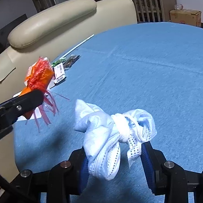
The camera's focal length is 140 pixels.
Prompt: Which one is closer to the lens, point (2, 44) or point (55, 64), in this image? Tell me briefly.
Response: Looking at point (2, 44) and point (55, 64), the camera sits closer to point (55, 64).

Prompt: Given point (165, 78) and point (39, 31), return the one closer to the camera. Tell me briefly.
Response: In the depth comparison of point (165, 78) and point (39, 31), the closer one is point (165, 78).

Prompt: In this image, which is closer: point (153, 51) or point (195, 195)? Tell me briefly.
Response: Looking at point (153, 51) and point (195, 195), what sits nearer the lens is point (195, 195).

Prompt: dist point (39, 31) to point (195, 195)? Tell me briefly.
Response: The 3D distance between point (39, 31) and point (195, 195) comes to 72.3 centimeters.

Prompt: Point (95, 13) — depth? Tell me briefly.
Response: In this image, the depth of point (95, 13) is roughly 71.5 centimeters.

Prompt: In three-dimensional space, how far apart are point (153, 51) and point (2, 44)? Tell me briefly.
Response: The real-world distance between point (153, 51) and point (2, 44) is approximately 395.6 centimeters.

